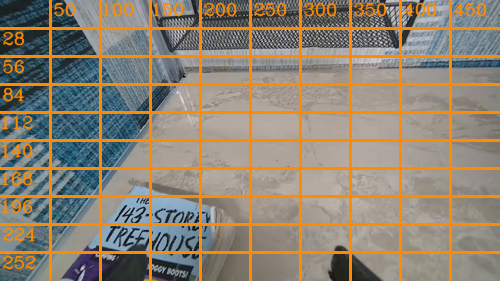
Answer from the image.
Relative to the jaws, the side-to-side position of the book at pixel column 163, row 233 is 6.6 centimeters left.
